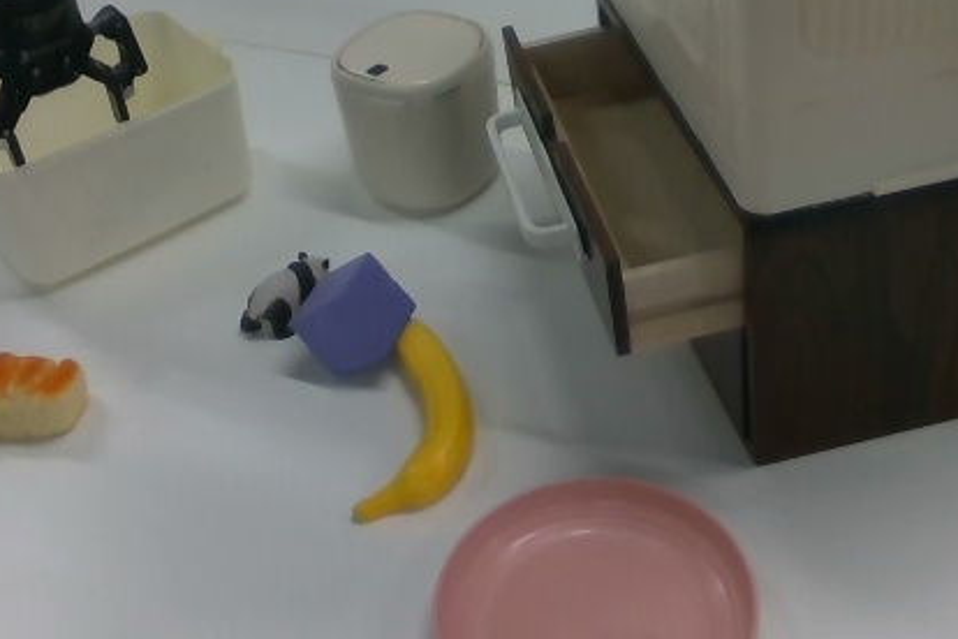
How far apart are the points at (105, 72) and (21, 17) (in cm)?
10.1
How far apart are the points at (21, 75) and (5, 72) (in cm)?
1.3
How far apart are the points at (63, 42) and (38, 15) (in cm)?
5.4
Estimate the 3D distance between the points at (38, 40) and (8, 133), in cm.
9.2
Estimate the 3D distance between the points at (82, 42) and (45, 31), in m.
0.055
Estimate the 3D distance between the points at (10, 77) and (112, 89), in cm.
9.1
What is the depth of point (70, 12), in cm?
110.0
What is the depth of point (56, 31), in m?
1.091
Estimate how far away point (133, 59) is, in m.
1.169
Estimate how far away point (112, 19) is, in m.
1.143
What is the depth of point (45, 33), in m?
1.085
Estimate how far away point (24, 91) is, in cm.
111.9
